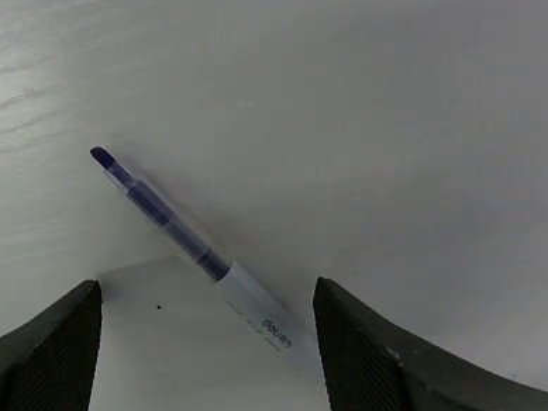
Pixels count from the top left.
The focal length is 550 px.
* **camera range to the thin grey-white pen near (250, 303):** 6.1 inches.
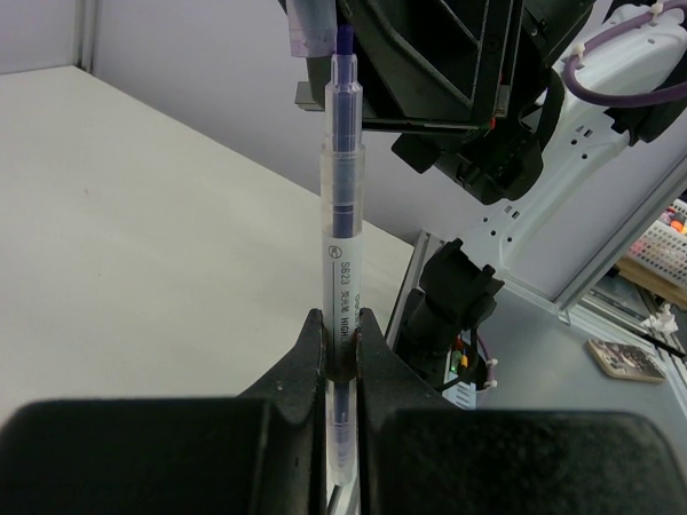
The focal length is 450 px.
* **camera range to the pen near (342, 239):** 4.3 inches.
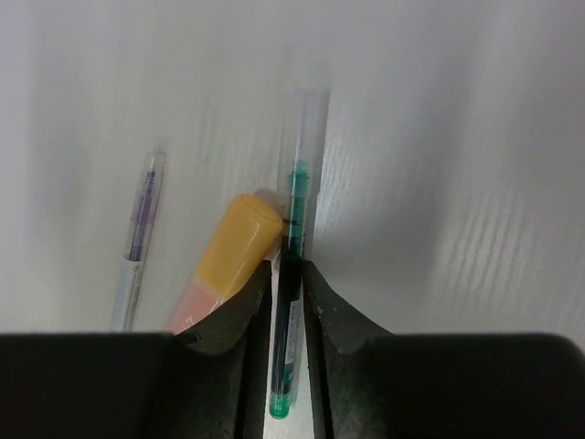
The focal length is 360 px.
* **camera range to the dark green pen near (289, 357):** 5.8 inches.
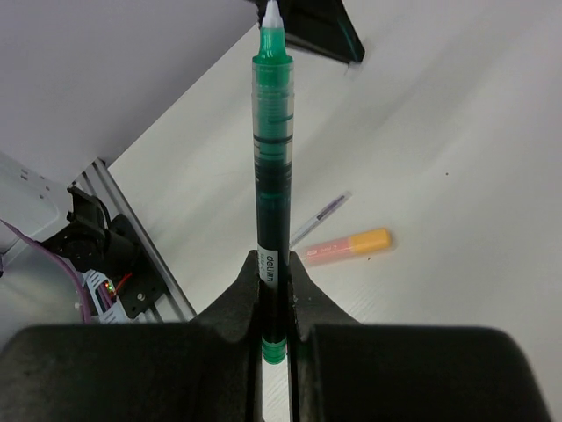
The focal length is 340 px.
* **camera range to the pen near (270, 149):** 3.2 inches.
